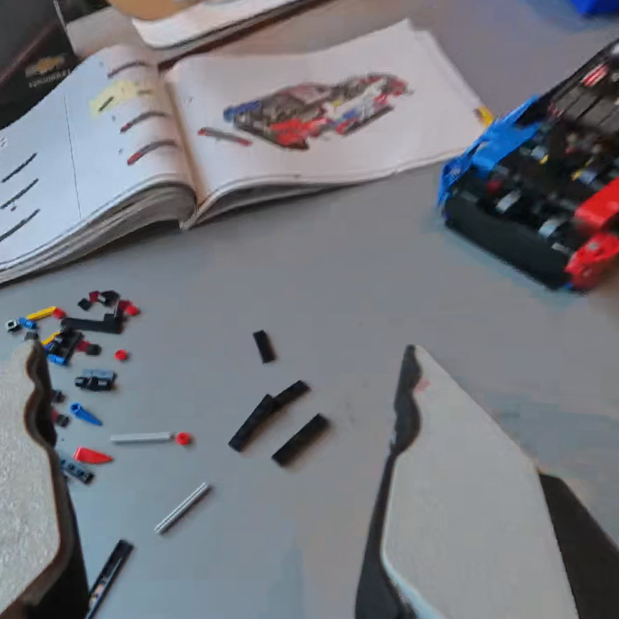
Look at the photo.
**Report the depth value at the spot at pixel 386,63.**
about 52.9 cm

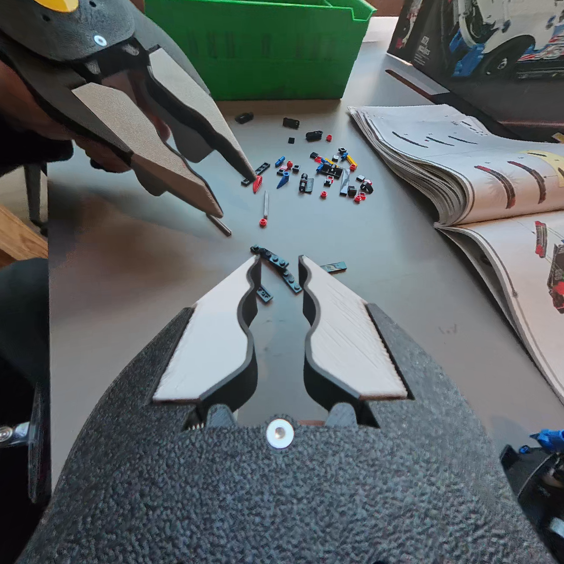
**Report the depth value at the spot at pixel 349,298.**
about 10.0 cm

